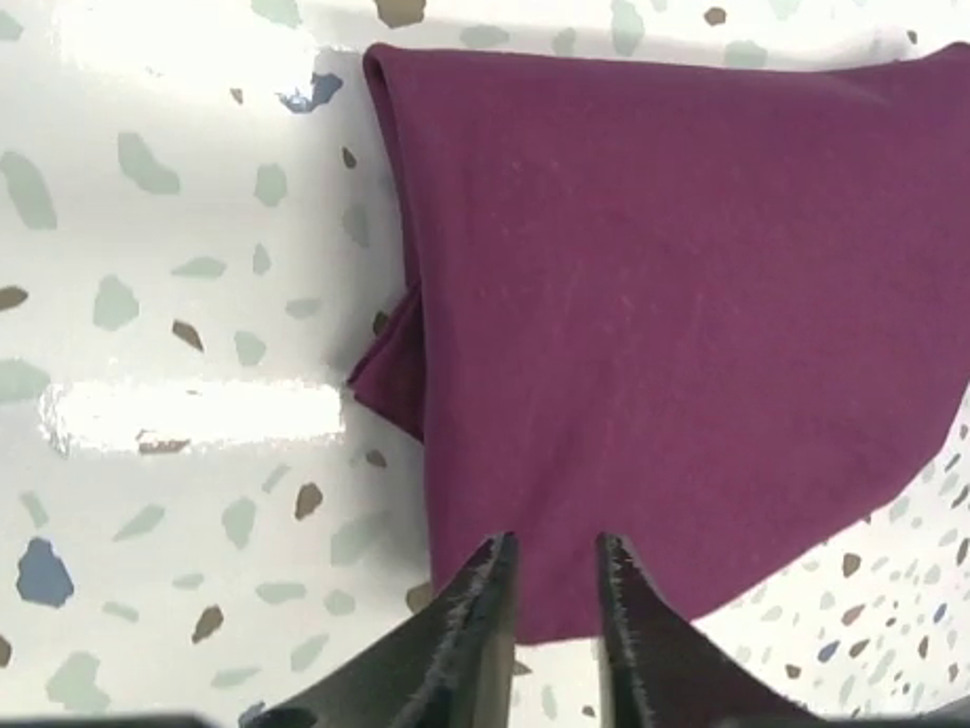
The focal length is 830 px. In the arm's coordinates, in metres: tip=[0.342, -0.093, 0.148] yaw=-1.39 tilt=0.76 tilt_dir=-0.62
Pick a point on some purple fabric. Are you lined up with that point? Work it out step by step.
Purple fabric: pixel (701, 288)
Where the gripper would land if lowered vertically: (320, 360)
Error right in the picture ~ 0.107 m
Error up in the picture ~ 0.021 m
Picture right, in the arm's axes = (cos(yaw), sin(yaw)) = (cos(-1.39), sin(-1.39)) = (0.180, -0.984)
Picture up, in the arm's axes = (-sin(yaw), cos(yaw)) = (0.984, 0.180)
Move = error right * picture right + error up * picture up = 0.107 * (0.180, -0.984) + 0.021 * (0.984, 0.180) = (0.040, -0.102) m
Target = tip + move = (0.342, -0.093) + (0.040, -0.102) = (0.382, -0.195) m
Length of the move = sqrt(0.040**2 + (-0.102)**2) = 0.110 m
Lined up (within 0.02 m)? 0.110 >= 0.02, so no
